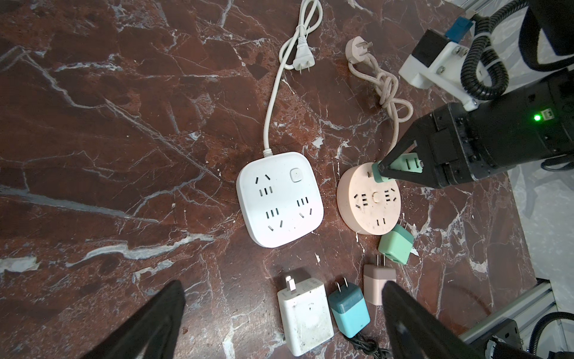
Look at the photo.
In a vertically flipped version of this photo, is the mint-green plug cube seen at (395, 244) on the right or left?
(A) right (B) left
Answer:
(A)
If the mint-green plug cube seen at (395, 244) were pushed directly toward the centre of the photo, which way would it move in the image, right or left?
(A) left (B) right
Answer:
(A)
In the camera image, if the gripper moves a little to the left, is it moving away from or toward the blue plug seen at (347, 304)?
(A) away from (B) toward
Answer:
(A)
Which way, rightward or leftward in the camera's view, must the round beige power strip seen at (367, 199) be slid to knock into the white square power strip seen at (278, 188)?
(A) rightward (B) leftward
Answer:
(B)
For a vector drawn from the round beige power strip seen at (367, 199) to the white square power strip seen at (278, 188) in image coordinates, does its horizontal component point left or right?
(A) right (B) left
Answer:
(B)
